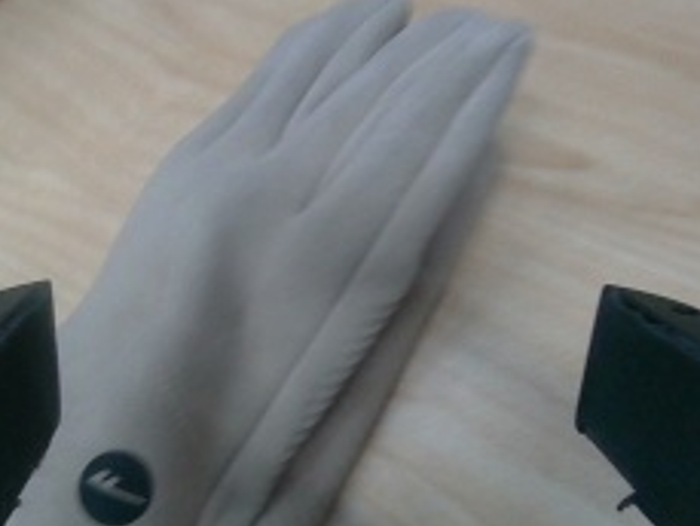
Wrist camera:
The real width of the small dark round logo is roughly 15 mm.
